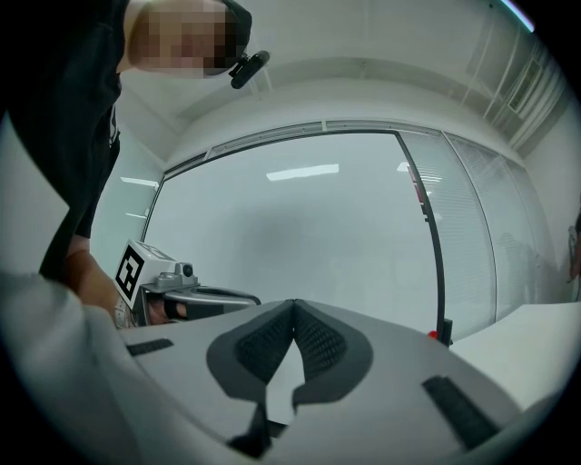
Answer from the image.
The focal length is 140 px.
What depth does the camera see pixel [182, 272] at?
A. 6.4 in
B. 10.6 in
A.
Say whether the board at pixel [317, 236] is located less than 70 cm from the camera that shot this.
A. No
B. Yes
B.
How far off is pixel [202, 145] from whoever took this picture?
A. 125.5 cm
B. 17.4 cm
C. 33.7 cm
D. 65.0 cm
A.
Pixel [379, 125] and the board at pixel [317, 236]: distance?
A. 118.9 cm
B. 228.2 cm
A.
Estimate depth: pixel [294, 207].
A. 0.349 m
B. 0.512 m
A.
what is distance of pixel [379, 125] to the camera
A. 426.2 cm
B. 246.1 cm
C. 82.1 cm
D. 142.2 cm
C.
